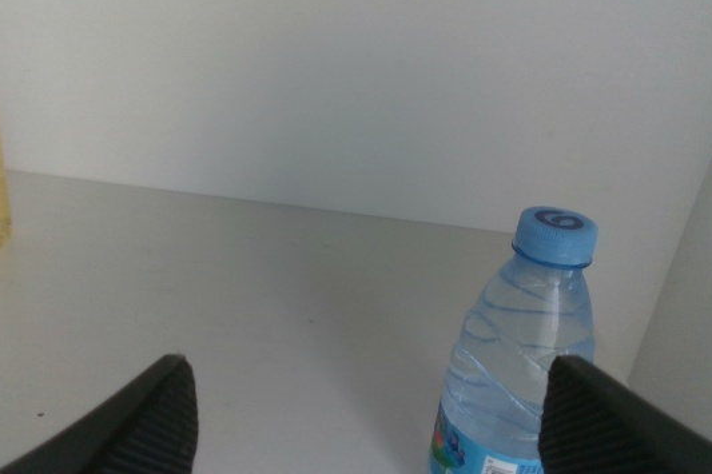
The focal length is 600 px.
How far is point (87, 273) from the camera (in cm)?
47.6
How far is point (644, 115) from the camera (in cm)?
58.9
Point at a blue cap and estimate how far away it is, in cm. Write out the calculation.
Location: (557, 232)
Edge pixels: (517, 226), (594, 246)
Span in the image = sqrt((594 - 517)^2 + (246 - 226)^2) = 80 px
True span: about 3.0 cm
Depth = focal length * true span / span in the image = 600 * 3.0 / 80 = 22.5 cm
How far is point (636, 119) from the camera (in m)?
0.591
